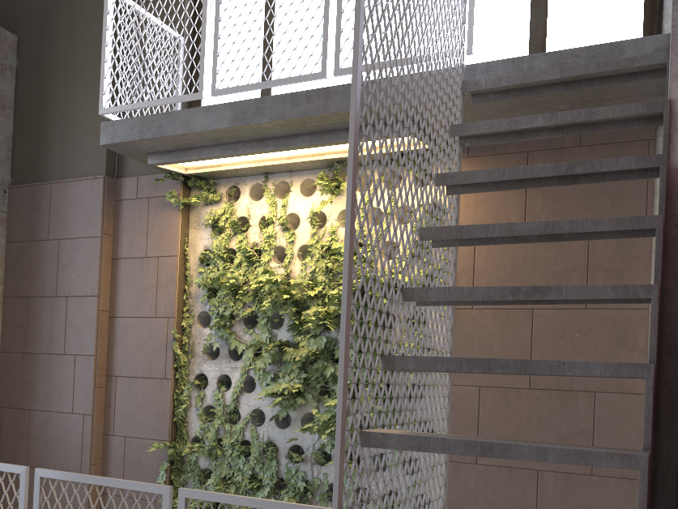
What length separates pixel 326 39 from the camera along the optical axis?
14.8 ft

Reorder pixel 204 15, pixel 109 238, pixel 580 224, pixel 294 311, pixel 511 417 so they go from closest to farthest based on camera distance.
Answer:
1. pixel 580 224
2. pixel 511 417
3. pixel 204 15
4. pixel 294 311
5. pixel 109 238

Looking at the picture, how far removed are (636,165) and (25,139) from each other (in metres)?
5.48

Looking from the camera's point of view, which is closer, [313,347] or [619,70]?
[619,70]

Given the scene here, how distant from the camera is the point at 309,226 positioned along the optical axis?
5.50m

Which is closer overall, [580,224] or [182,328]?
[580,224]

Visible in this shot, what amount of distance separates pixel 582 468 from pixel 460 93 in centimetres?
229

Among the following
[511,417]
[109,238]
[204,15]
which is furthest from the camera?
[109,238]

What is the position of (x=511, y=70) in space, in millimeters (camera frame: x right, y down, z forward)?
(910, -953, 3971)

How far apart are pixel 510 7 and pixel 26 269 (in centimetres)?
452

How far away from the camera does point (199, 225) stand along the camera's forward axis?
19.5 ft

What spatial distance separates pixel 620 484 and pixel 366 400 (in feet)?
7.36

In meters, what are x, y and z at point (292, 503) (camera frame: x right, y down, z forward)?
(-0.19, 0.99, 2.74)

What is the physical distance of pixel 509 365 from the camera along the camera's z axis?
8.47ft

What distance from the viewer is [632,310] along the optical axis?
13.9ft

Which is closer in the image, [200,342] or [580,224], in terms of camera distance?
[580,224]

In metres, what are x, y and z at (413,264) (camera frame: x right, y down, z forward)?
(0.33, 0.05, 3.20)

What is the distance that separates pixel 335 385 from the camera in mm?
5150

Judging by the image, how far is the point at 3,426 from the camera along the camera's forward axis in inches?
245

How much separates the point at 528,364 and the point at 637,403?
1953mm

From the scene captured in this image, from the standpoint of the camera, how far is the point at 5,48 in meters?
6.76

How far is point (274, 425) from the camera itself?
533 cm

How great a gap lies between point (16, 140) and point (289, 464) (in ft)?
13.0
